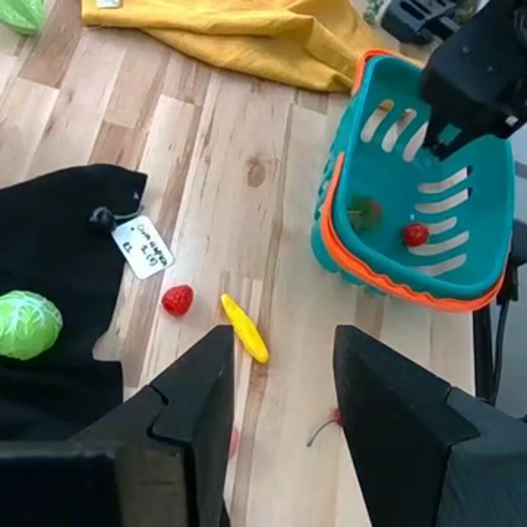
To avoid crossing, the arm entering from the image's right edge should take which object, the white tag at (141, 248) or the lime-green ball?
the white tag

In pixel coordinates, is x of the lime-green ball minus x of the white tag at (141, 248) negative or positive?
negative

